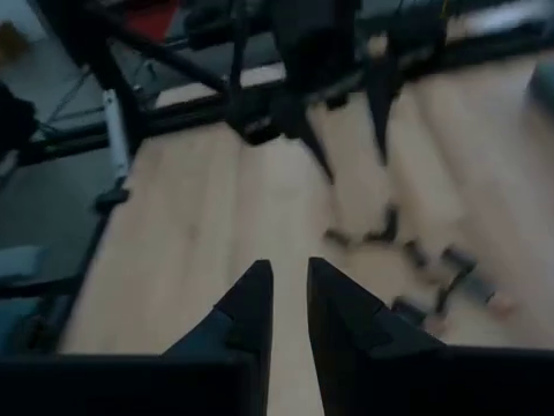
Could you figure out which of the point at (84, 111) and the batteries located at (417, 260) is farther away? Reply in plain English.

Probably the point at (84, 111).

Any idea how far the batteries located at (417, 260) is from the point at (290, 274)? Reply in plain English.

approx 0.131m

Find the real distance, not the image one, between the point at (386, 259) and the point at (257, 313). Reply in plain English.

Just about 0.355m.

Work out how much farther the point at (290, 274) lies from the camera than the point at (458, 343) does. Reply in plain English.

0.085m behind.

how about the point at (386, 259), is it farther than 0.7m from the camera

nope

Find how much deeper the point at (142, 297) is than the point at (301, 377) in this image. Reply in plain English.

Roughly 0.098m farther from the camera.

